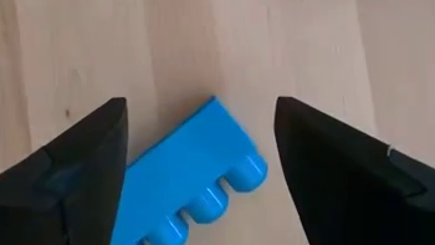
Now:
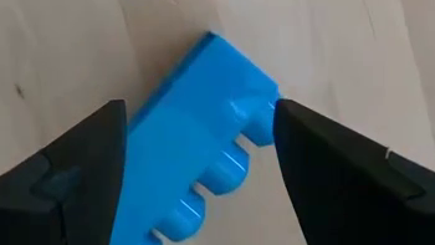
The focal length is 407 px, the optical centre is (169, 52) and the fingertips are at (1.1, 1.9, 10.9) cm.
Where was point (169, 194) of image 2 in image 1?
[159, 212]
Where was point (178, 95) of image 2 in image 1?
[180, 138]
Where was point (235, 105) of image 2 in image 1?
[221, 155]
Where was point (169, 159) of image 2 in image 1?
[165, 186]
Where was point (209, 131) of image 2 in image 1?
[198, 169]
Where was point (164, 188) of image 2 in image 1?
[156, 207]
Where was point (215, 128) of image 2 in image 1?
[203, 169]
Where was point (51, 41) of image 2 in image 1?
[97, 83]
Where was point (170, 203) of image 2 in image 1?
[160, 219]
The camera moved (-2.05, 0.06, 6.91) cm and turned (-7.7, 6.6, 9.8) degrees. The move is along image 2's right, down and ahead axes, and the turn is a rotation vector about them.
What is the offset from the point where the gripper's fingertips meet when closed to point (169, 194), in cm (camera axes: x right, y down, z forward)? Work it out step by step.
Match in image 1: (159, 212)
Lens distortion: small
Corrected for the turn = (159, 212) rotated by (7.7, -6.6, -9.8) degrees = (135, 156)
Parallax in y = 156 - 194 = -38 px
Pixels from centre = 156 - 52 = 104 px
Depth = (focal length * move down - pixels from centre * move ahead) / parallax = (407 * 0.06 - 104 * 6.91) / (-38) = (24.42 - 718.64) / (-38) = -694.22 / (-38) = 18.3 cm
Right of the camera = (x - centre x) * depth / focal length = (169 - 169) * 18.3 / 407 = 0.0 cm
Down from the camera = (y - centre y) * depth / focal length = (194 - 52) * 18.3 / 407 = 6.4 cm
From the fingertips = (right, down, depth) - fingertips = (0.0, 6.4, 18.3) - (1.1, 1.9, 10.9) = (-1.1, 4.5, 7.4) cm
If I closed now, would that point be between the fingertips? no
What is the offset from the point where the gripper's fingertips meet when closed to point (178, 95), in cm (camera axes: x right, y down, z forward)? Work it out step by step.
Match in image 1: (180, 138)
Lens distortion: small
Corrected for the turn = (180, 138) rotated by (7.7, -6.6, -9.8) degrees = (143, 83)
Parallax in x = 143 - 178 = -35 px
Pixels from centre = 143 - 169 = -26 px
Depth = (focal length * move right - pixels from centre * move ahead) / parallax = (407 * (-2.05) - (-26) * 6.91) / (-35) = (-834.35 - (-179.66)) / (-35) = -654.69 / (-35) = 18.7 cm
Right of the camera = (x - centre x) * depth / focal length = (178 - 169) * 18.7 / 407 = 0.4 cm
Down from the camera = (y - centre y) * depth / focal length = (95 - 52) * 18.7 / 407 = 2.0 cm
From the fingertips = (right, down, depth) - fingertips = (0.4, 2.0, 18.7) - (1.1, 1.9, 10.9) = (-0.7, 0.1, 7.8) cm
If I closed now, would that point be between the fingertips? no
